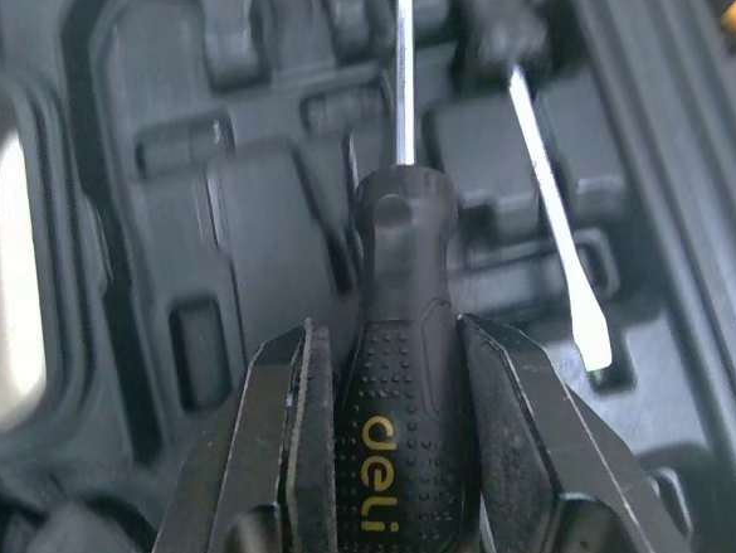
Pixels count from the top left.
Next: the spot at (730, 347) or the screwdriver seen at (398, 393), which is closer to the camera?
The screwdriver seen at (398, 393) is closer.
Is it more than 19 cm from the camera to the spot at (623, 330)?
No
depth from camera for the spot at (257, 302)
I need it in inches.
The camera is 4.8 in from the spot at (257, 302).
